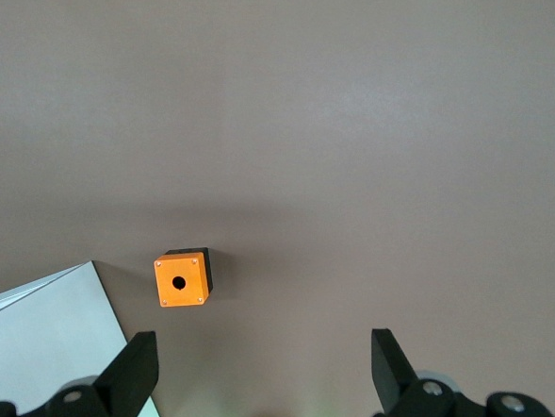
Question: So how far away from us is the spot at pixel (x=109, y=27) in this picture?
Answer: 58.8 cm.

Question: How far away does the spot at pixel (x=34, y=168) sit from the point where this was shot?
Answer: 63.7 cm.

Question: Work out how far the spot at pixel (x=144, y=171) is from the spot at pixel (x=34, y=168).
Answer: 19.5 cm.

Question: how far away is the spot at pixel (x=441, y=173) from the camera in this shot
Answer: 58.8 cm.

